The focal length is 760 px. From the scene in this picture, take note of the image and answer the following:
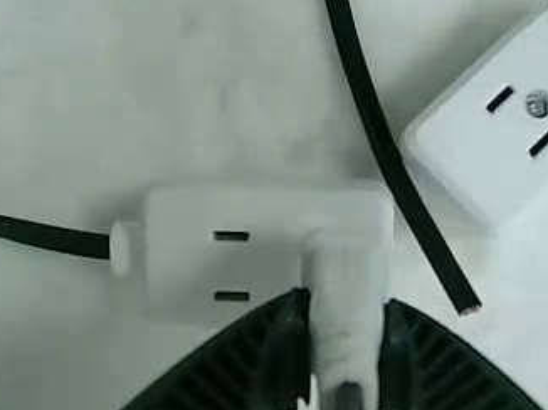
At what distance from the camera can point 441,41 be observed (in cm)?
17.5

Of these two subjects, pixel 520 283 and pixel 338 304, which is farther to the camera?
pixel 520 283

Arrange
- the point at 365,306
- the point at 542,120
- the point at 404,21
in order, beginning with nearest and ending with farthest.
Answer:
the point at 365,306 → the point at 542,120 → the point at 404,21

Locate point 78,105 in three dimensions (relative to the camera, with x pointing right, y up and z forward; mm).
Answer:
(-45, 23, 183)

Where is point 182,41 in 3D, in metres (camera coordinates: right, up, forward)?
(-0.021, 0.038, 0.182)

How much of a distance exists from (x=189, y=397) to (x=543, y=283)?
0.312 feet

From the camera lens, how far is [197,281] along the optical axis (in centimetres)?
15.8

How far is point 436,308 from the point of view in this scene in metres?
0.170

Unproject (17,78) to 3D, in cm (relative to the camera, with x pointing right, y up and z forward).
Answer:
(-5.9, 2.9, 18.5)

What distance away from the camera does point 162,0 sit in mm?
184

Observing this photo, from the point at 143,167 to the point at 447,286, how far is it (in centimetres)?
7.5

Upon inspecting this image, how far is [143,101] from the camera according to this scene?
0.182 meters

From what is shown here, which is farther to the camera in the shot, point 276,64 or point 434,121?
point 276,64

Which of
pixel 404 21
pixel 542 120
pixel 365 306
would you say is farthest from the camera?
pixel 404 21

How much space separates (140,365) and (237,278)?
0.123ft

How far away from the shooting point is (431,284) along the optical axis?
0.560 feet

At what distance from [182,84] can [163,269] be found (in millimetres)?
46

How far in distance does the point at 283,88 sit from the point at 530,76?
5.6cm

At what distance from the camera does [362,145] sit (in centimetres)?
17.5

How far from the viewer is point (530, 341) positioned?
0.167m

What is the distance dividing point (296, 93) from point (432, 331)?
75 mm

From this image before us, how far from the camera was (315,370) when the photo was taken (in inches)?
4.94
